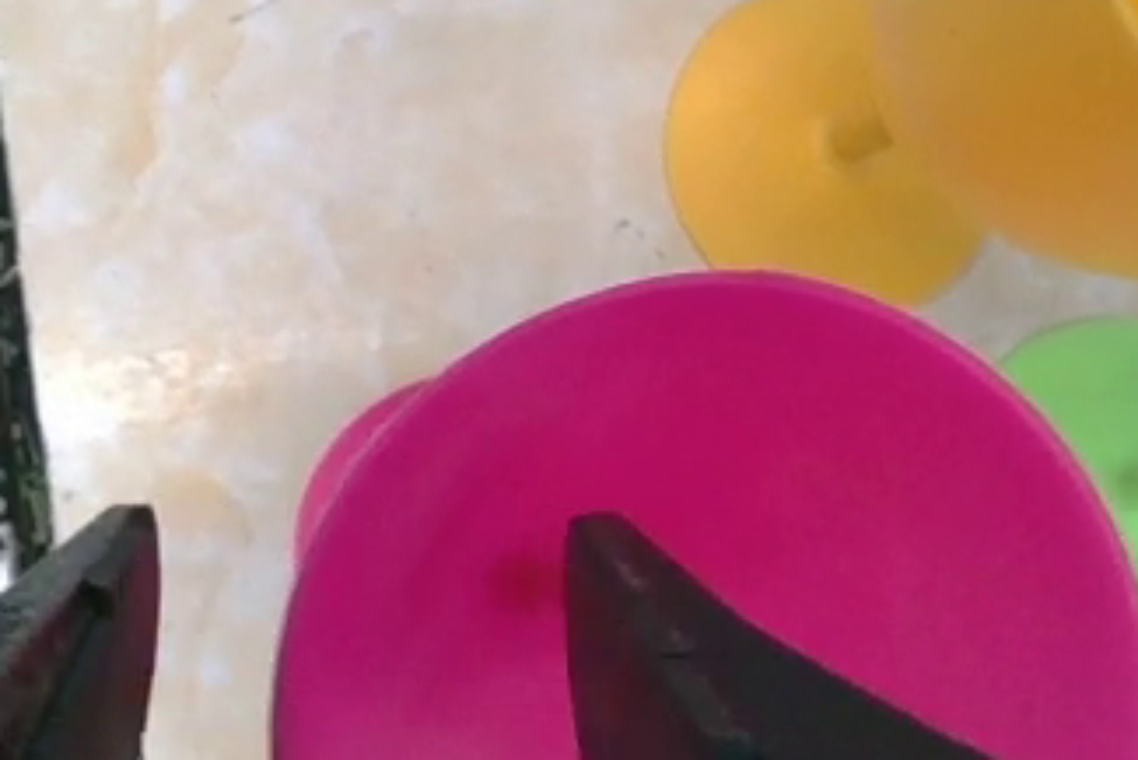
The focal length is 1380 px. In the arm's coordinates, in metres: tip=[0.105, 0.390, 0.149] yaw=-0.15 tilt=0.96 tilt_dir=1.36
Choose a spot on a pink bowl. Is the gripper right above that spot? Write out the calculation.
Pink bowl: pixel (845, 478)
Where the gripper would land: (364, 537)
Error right in the picture ~ 0.050 m
Error up in the picture ~ 0.006 m
Picture right, in the arm's axes = (cos(yaw), sin(yaw)) = (cos(-0.15), sin(-0.15)) = (0.989, -0.149)
Picture up, in the arm's axes = (-sin(yaw), cos(yaw)) = (0.149, 0.989)
Move = error right * picture right + error up * picture up = 0.050 * (0.989, -0.149) + 0.006 * (0.149, 0.989) = (0.050, -0.002) m
New position = tip + move = (0.105, 0.390) + (0.050, -0.002) = (0.155, 0.388) m
Distance to move = sqrt(0.050**2 + (-0.002)**2) = 0.050 m
Lined up (within 0.02 m)? 0.050 >= 0.02, so no
